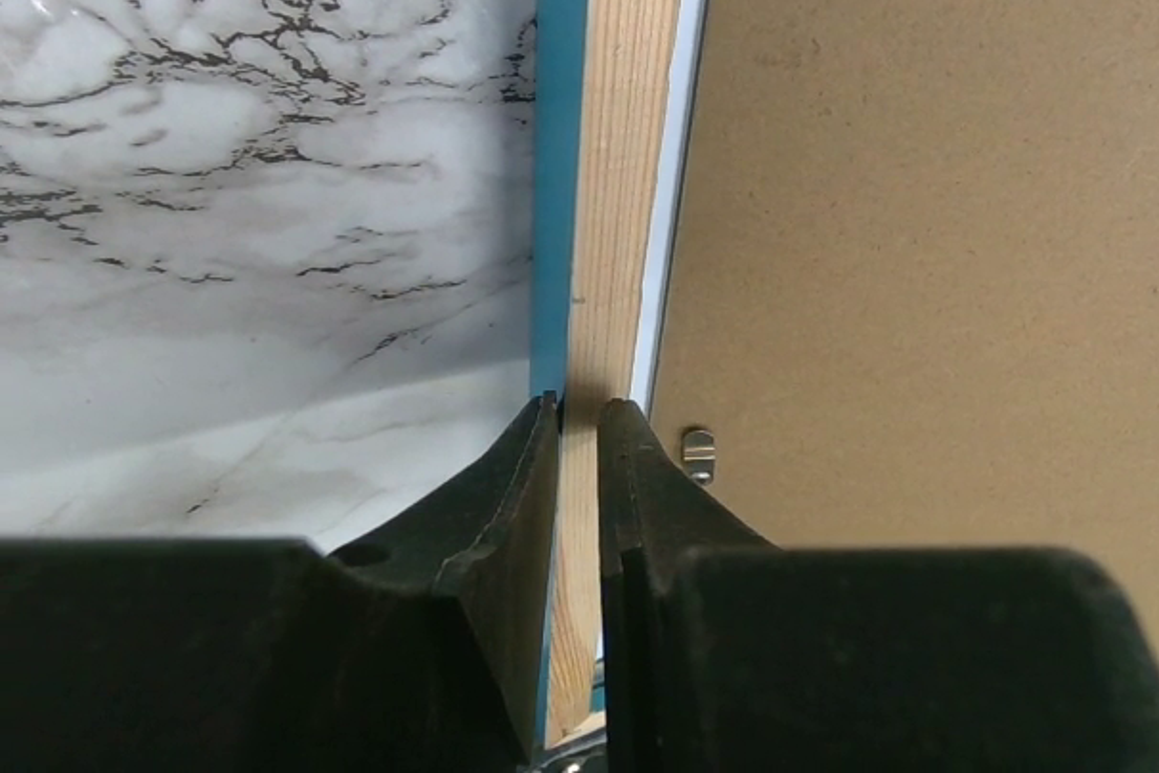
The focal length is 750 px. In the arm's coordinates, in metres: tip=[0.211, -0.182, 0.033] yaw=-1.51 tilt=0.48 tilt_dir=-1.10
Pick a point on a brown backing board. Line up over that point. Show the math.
Brown backing board: at (945, 331)
Where the gripper would land: (559, 374)
Gap right in the image: about 0.100 m
Gap up in the image: about -0.014 m (measured in the arm's xy plane; from this camera angle, the point appears above the landing spot)
Image right, in the arm's axes = (cos(yaw), sin(yaw)) = (cos(-1.51), sin(-1.51)) = (0.061, -0.998)
Image up, in the arm's axes = (-sin(yaw), cos(yaw)) = (0.998, 0.061)
Move = gap right * image right + gap up * image up = 0.100 * (0.061, -0.998) + (-0.014) * (0.998, 0.061) = (-0.008, -0.101) m
Target = tip + move = (0.211, -0.182) + (-0.008, -0.101) = (0.203, -0.283) m
Distance to move = sqrt((-0.008)^2 + (-0.101)^2) = 0.101 m
Lined up before moving (within 0.02 m)? 0.101 >= 0.02, so no
